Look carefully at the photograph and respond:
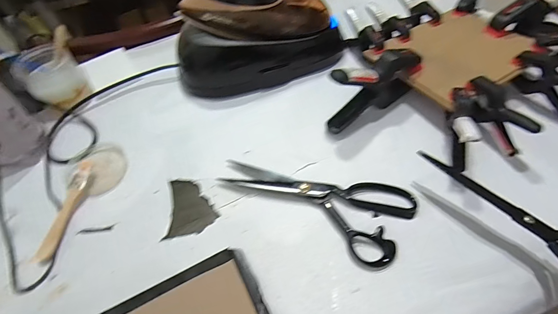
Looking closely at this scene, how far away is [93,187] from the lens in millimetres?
452

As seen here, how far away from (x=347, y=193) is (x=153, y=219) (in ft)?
0.837

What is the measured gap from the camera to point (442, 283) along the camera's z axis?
0.346 meters

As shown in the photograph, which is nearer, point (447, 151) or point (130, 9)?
point (447, 151)

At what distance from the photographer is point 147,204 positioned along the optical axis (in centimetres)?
43.8

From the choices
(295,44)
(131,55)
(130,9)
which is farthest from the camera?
(130,9)

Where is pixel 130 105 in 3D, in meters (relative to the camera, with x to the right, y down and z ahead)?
(-0.259, -0.090, 0.560)

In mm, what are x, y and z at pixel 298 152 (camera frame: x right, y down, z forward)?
(29, -6, 472)

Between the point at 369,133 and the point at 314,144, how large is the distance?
0.280 ft

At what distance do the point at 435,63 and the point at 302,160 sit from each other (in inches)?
10.01

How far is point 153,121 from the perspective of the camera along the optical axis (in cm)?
53.1

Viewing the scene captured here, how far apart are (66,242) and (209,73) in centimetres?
32.8

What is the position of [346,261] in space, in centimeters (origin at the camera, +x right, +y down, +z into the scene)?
(7.7, 11.9, 36.7)

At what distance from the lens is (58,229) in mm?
414

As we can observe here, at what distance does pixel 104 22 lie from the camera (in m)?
1.759

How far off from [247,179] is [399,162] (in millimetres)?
212

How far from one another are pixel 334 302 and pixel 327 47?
425mm

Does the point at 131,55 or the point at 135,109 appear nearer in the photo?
the point at 135,109

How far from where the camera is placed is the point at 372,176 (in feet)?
1.434

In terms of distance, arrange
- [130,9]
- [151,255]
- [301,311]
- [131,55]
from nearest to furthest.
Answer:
[301,311]
[151,255]
[131,55]
[130,9]

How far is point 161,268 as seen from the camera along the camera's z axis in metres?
0.382

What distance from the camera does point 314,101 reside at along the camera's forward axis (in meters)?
0.511

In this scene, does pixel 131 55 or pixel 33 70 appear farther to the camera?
pixel 131 55
